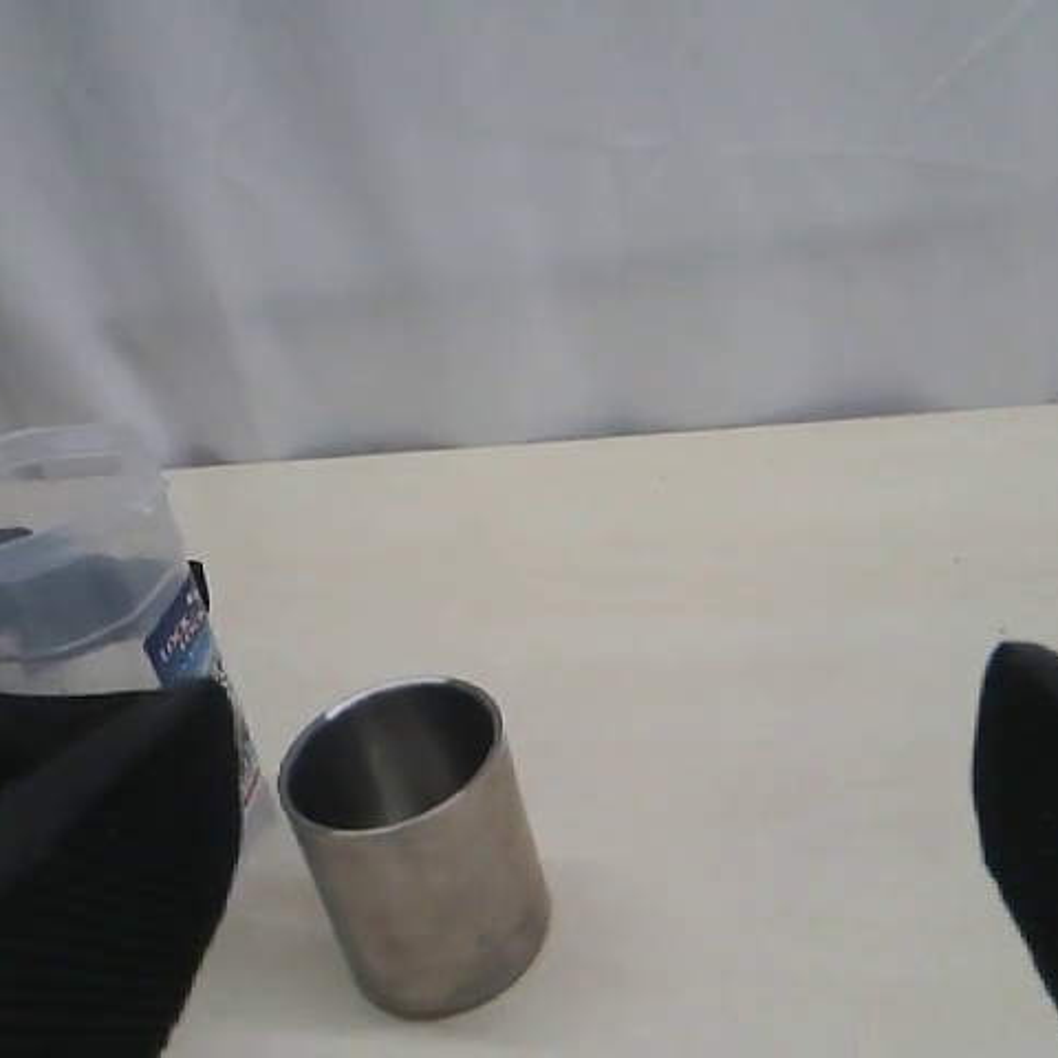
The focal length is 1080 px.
In the robot's view, is the cup narrower than 4 cm?
[A] No
[B] Yes
[A] No
Does the cup appear to the left or to the right of the tall translucent plastic container at x=36, y=549 in the frame?
[A] right
[B] left
[A] right
Toward the cup in the image: is the tall translucent plastic container at x=36, y=549 moved up or down?
[A] up
[B] down
[B] down
